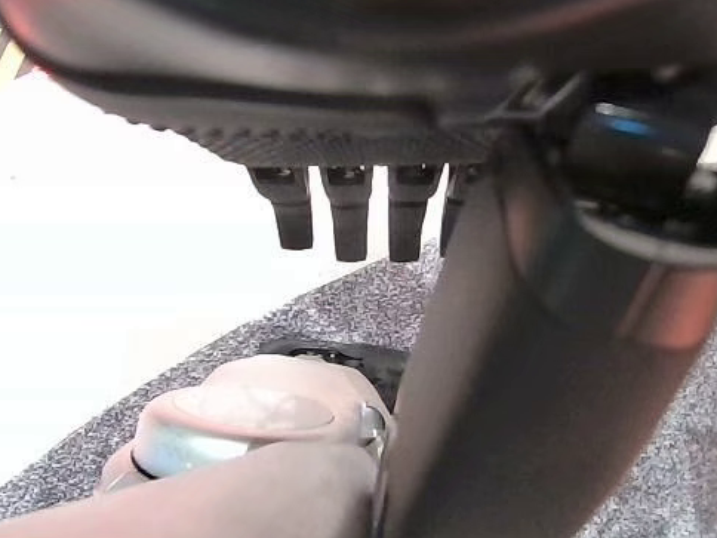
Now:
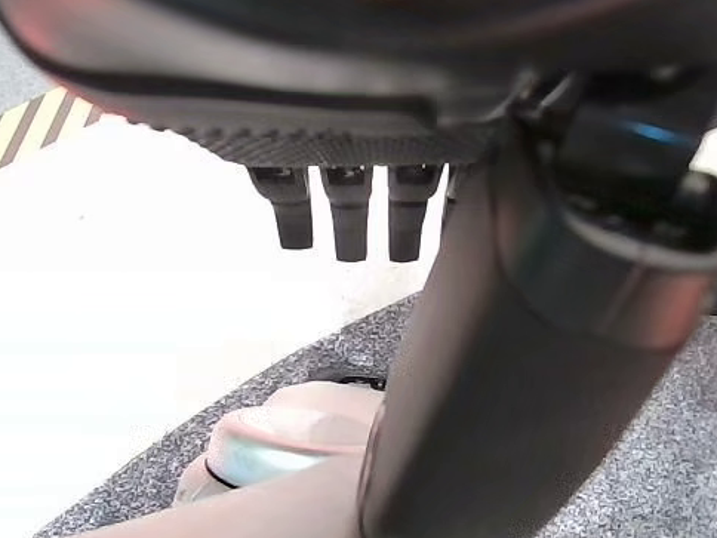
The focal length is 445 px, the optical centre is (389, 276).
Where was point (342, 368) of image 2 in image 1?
[295, 339]
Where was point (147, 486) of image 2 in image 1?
[86, 462]
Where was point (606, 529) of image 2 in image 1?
hidden
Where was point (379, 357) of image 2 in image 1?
[335, 329]
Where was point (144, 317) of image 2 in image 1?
[82, 285]
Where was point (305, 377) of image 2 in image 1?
[256, 349]
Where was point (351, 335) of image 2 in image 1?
[306, 306]
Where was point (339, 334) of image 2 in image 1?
[293, 304]
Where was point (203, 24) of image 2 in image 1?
on the gripper
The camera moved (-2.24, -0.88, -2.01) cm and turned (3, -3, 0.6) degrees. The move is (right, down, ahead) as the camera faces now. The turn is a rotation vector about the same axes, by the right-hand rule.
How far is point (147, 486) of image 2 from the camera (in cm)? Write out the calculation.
In image 1: (86, 462)
Lens distortion: small
Without the rotation = (86, 462) rotated by (-3, 3, -0.6) degrees = (114, 486)
Shift in x = 114 - 147 = -33 px
Pixels from centre = 114 - 389 = -275 px
Depth = (focal length × move right - pixels from centre × move ahead) / shift = (445 × (-2.24) - (-275) × (-2.01)) / (-33) = (-996.8 - 552.75) / (-33) = -1549.55 / (-33) = 47.0 cm
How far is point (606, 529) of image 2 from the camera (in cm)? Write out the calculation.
In image 1: hidden, so can't triangulate
Depth ≈ 47.9 cm
